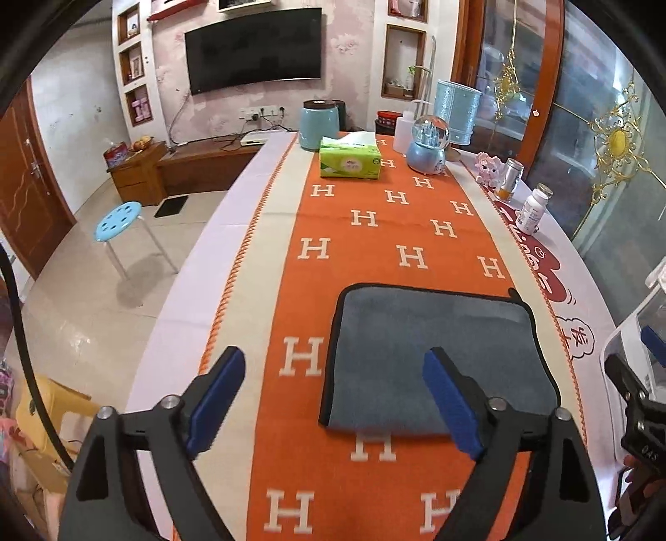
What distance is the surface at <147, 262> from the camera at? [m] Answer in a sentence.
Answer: From the lens, the surface at <147, 262> is about 1.410 m away.
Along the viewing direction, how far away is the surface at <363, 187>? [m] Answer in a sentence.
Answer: Seen from the camera, the surface at <363, 187> lies at a depth of 0.513 m.
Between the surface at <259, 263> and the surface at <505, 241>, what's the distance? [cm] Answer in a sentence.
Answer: The real-world distance between the surface at <259, 263> and the surface at <505, 241> is approximately 46.4 cm.
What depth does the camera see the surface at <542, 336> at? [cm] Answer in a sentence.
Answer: From the lens, the surface at <542, 336> is about 28.8 cm away.
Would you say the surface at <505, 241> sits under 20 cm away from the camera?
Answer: No
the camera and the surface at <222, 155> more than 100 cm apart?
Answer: Yes
